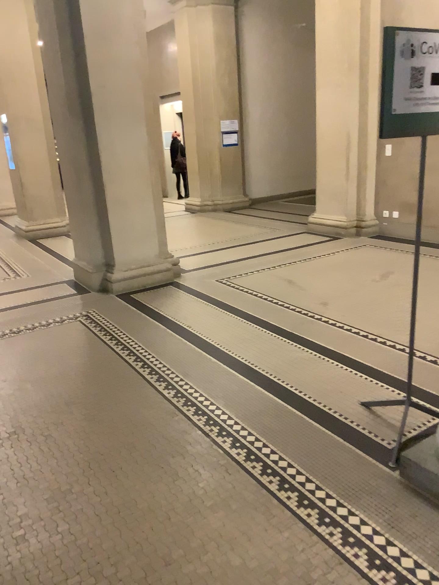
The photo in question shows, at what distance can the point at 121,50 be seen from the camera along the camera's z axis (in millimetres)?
4625

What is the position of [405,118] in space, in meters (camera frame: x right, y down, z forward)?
(0.78, -0.70, 2.02)

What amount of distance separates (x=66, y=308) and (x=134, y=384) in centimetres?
182

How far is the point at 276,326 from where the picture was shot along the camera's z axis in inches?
152

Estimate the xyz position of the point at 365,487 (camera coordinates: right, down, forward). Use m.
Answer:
(0.63, 0.85, 2.07)

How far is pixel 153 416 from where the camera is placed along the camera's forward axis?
2.72m

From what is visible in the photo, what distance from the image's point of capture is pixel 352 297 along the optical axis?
433cm

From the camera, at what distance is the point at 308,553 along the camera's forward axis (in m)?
1.76

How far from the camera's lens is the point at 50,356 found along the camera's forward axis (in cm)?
359

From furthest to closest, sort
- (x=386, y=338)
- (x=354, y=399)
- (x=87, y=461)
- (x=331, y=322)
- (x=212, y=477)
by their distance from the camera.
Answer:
(x=331, y=322) > (x=386, y=338) > (x=354, y=399) > (x=87, y=461) > (x=212, y=477)

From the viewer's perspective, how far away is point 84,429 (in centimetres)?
262

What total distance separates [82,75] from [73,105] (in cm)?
30

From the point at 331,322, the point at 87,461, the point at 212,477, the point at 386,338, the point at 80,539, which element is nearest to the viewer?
the point at 80,539

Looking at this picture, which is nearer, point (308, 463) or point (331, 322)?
point (308, 463)

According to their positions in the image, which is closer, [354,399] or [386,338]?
[354,399]

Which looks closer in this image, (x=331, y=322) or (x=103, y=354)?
(x=103, y=354)

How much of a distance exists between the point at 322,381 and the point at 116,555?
1.59 m

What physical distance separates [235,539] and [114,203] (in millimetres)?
3788

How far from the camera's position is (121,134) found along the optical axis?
482cm

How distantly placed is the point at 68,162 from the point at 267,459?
3.83 m

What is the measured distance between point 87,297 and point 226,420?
9.01 ft

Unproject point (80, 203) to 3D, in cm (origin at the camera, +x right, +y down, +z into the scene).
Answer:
(-143, -85, 500)

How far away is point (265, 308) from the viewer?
427cm
